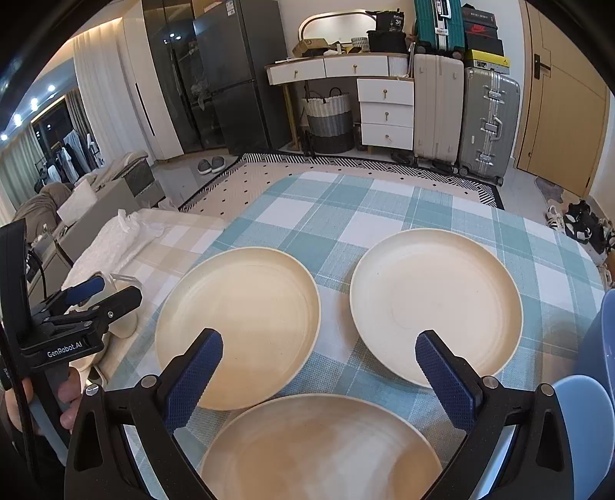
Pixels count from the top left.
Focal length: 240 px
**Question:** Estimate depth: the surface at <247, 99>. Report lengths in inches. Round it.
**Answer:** 51 in

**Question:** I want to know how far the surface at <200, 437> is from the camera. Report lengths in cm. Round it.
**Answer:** 14 cm

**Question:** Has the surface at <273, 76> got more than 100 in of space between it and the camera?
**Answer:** No

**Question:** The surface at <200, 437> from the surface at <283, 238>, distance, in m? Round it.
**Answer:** 0.26 m

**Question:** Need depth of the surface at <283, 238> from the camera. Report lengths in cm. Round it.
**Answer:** 31 cm

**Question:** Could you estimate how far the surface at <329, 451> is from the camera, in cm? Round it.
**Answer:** 13 cm

